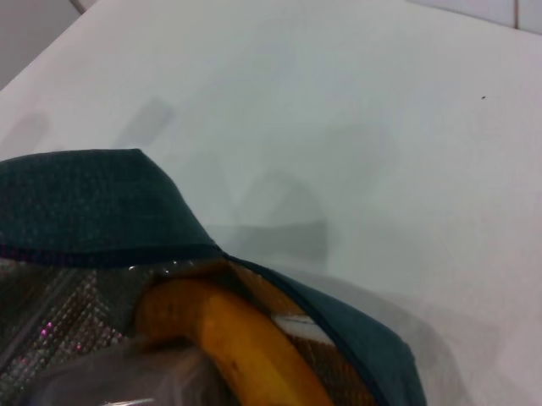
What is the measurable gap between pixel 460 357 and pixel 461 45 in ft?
0.82

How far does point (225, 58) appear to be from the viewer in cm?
51.3

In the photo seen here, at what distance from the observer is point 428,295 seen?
0.32 m

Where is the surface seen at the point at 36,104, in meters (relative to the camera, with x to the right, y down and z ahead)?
(-0.285, -0.119, 0.615)

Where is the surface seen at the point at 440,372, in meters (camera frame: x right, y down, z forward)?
(0.092, 0.095, 0.292)

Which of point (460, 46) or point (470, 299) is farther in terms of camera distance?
point (460, 46)

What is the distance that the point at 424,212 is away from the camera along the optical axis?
347 mm

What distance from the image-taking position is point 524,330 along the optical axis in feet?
0.94

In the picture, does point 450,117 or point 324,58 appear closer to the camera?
point 450,117

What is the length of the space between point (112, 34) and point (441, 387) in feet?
1.79

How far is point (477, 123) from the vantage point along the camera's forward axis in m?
0.37

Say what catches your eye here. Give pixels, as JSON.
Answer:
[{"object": "banana", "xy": [246, 348]}]

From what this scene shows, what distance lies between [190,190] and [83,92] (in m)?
0.24

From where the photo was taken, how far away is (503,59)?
39.1 cm

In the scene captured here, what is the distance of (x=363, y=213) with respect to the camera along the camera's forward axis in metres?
0.36

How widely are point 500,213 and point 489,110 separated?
8.6cm

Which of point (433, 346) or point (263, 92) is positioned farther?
point (263, 92)

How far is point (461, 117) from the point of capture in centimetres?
37.7
